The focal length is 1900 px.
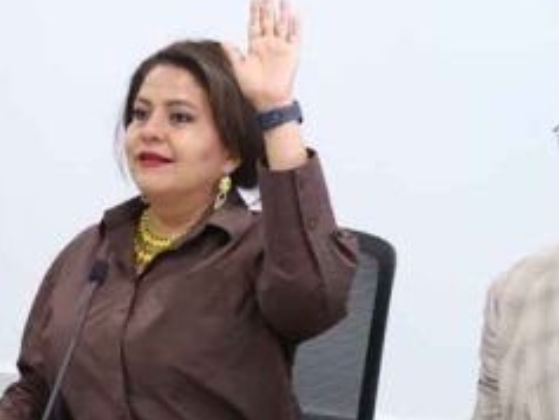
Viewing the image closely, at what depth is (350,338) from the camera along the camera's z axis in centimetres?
276

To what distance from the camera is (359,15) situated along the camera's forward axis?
14.8 ft

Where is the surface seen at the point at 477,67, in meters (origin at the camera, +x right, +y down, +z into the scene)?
(0.45, -0.33, 4.36)

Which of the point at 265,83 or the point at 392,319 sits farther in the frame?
the point at 392,319

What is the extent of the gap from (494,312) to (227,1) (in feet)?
7.42

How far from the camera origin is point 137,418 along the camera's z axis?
8.75 ft

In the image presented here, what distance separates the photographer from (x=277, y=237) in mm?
2497

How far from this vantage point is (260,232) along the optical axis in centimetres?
269

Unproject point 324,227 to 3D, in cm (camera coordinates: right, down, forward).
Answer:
(6, 2, 251)

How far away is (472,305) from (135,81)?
5.85 feet

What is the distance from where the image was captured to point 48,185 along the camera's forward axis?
5031 mm

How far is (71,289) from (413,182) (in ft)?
5.89

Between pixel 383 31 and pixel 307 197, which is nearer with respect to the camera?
pixel 307 197

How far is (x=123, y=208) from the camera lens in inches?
112

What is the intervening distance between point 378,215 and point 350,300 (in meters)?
1.79

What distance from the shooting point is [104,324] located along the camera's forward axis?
2.72m

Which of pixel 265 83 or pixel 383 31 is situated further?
pixel 383 31

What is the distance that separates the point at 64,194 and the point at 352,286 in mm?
2357

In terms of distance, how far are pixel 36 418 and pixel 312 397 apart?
0.41 m

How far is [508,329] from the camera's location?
2.52 m

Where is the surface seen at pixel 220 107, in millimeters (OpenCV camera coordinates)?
(-85, -148, 2731)
